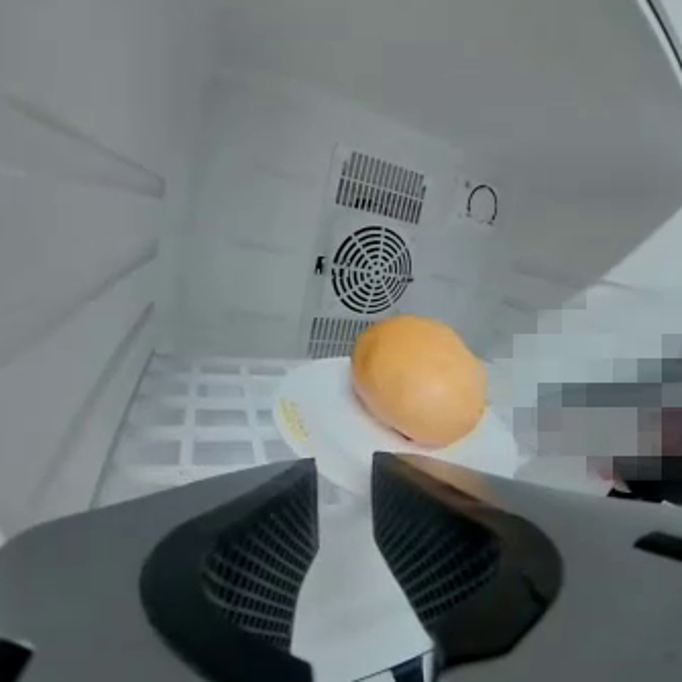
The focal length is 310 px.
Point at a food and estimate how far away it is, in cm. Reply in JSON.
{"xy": [416, 375], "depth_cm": 15.1}
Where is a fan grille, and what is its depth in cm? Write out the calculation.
Pixel: (371, 263)
Endpoints: (341, 300), (402, 238)
Apparent span = sqrt((402 - 341)**2 + (300 - 238)**2) = 87 px
Real span ~ 7.9 cm
Distance from the camera = focal length * real span / apparent span = 310 * 7.9 / 87 = 28.1 cm
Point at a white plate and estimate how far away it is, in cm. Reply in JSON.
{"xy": [320, 418], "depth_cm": 17.4}
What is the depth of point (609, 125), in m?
0.149
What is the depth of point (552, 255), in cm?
28.3
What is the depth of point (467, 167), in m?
0.291
